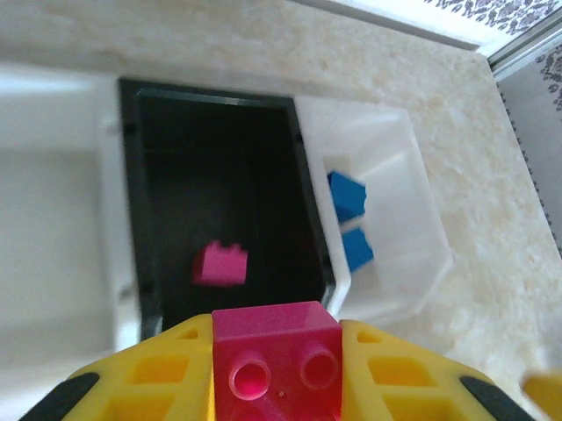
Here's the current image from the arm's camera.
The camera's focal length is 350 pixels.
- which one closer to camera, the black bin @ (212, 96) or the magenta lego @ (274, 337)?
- The magenta lego
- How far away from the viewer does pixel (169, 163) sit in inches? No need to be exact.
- 11 inches
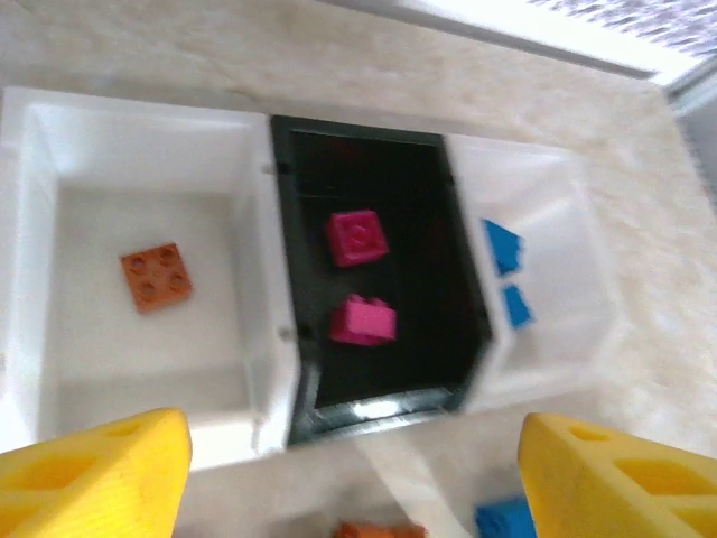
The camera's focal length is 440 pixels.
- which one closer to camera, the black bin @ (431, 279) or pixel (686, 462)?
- Pixel (686, 462)
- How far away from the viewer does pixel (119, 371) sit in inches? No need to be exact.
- 10 inches
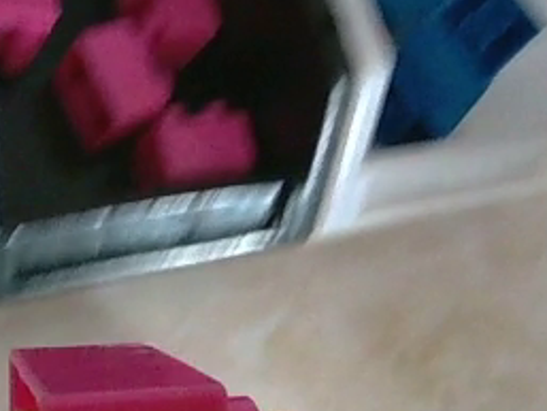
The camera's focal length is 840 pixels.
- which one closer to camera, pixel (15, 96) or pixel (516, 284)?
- Pixel (15, 96)
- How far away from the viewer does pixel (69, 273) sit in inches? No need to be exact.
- 10 inches
